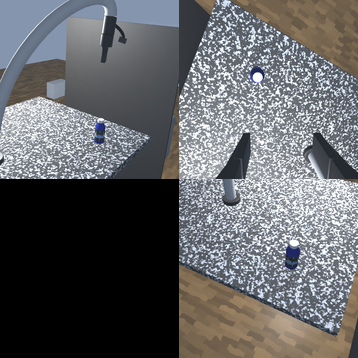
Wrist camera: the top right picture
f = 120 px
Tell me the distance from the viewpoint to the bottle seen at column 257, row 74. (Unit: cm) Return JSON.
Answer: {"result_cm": 36.2}
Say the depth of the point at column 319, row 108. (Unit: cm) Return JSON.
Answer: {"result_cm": 55.2}
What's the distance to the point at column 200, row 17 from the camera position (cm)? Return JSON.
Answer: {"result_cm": 90.6}
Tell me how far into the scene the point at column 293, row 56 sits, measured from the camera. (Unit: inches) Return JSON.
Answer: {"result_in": 18.8}
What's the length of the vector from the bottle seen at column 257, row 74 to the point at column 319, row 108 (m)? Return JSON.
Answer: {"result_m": 0.352}
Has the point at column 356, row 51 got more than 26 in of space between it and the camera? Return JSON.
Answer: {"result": true}
